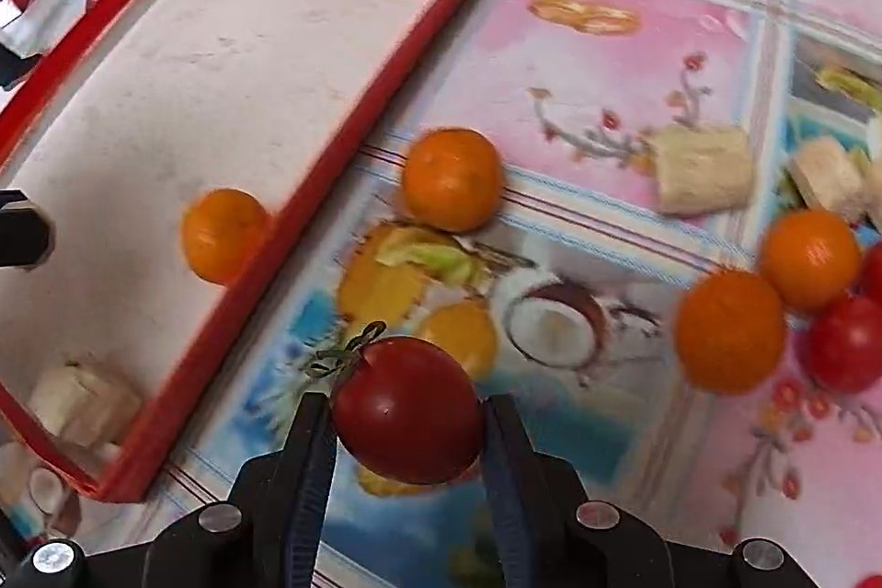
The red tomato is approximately 3 cm in width.
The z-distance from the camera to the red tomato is 10 cm.
